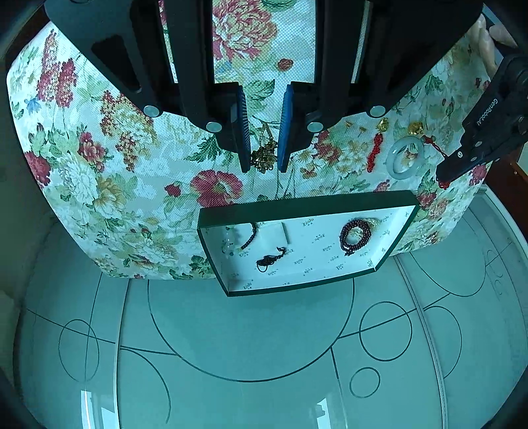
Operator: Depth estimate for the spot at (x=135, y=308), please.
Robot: It's 37.5 cm away.
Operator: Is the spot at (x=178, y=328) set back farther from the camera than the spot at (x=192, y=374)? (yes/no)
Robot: Yes
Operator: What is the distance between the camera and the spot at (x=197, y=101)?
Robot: Somewhere near 6.2 cm.
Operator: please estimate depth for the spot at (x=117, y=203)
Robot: It's about 23.3 cm away.
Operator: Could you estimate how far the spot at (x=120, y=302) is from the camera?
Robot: Roughly 37.8 cm from the viewpoint.
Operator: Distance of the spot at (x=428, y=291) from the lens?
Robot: That's 39.7 cm.
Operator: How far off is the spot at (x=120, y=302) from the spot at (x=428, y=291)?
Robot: 81.1 cm
